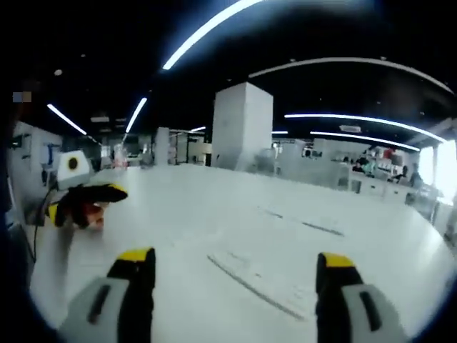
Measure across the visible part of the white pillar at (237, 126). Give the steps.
True size ≈ 136.3 cm
Edge pixels: (212, 125), (272, 128)
Size in the image = √((272 − 212)² + (128 − 125)²) = 60 px
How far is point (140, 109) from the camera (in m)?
3.73
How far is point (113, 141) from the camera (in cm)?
420.2
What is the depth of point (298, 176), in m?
1.05
